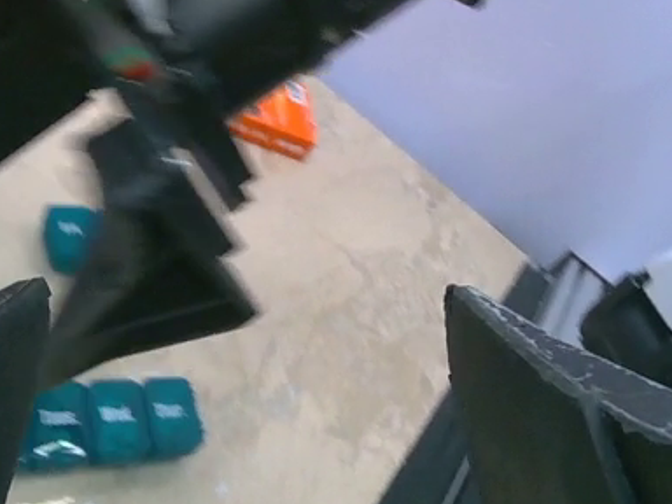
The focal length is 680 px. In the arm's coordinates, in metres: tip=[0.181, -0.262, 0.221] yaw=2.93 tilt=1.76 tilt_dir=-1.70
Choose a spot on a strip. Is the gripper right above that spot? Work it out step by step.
Strip: at (118, 422)
Going straight down, the gripper lands: below the picture
Gap right in the picture ≈ 0.014 m
Gap up in the picture ≈ 0.094 m
Picture right, in the arm's axes = (cos(yaw), sin(yaw)) = (cos(2.93), sin(2.93)) = (-0.978, 0.210)
Picture up, in the arm's axes = (-sin(yaw), cos(yaw)) = (-0.210, -0.978)
Move = gap right · picture right + gap up · picture up = 0.014 · (-0.978, 0.210) + 0.094 · (-0.210, -0.978) = (-0.033, -0.089) m
New position = tip + move = (0.181, -0.262) + (-0.033, -0.089) = (0.148, -0.351) m
Length of the move = √((-0.033)² + (-0.089)²) = 0.095 m
Lined up (within 0.02 m)? 0.095 ≥ 0.02, so no
